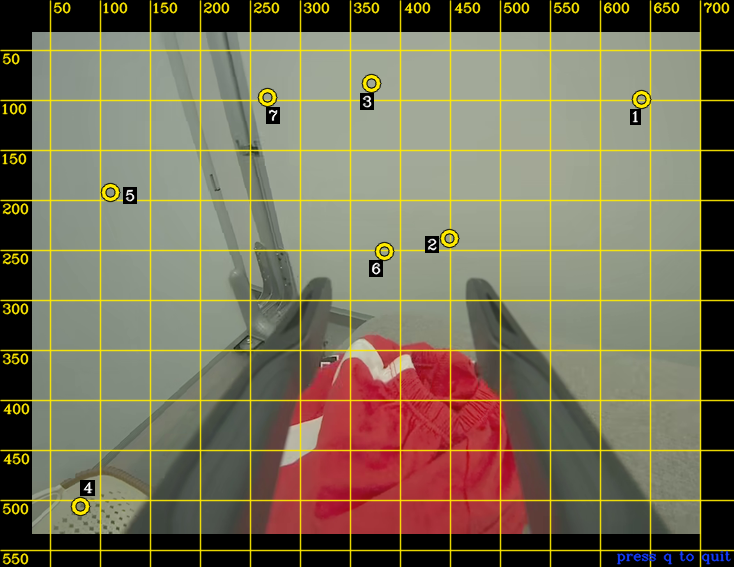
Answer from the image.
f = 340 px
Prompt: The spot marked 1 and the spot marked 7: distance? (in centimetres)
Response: About 65.0 cm, straight-line.

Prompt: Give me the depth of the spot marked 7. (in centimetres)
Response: The depth is 69.2 cm.

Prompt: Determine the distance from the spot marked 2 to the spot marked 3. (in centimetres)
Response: About 31.9 cm, straight-line.

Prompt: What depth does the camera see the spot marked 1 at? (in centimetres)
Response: Approximately 43.3 cm.

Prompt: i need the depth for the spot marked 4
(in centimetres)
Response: It's about 55.4 cm away.

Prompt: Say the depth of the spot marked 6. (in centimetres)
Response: 77.2 cm or so.

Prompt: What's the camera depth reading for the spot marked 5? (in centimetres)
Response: That's 54.9 cm.

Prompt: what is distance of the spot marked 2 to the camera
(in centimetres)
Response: Its depth is about 68.2 cm.

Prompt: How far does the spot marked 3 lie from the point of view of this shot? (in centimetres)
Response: About 58.8 cm from the camera.

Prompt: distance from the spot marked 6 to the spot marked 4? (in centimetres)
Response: I get 69.3 cm.

